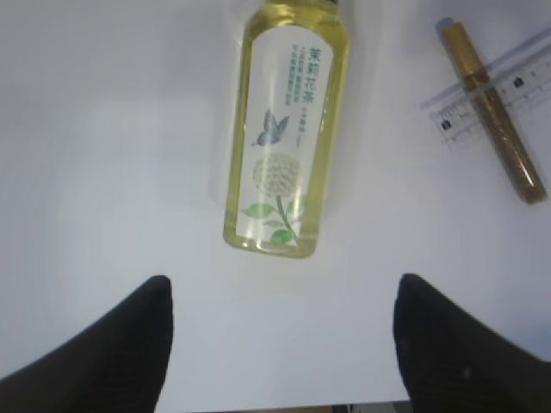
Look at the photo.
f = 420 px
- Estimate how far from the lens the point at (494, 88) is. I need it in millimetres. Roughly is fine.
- 272 mm
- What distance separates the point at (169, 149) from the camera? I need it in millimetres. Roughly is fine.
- 304 mm
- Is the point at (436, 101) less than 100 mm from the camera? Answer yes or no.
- No
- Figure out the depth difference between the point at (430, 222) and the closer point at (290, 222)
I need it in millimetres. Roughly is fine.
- 58 mm
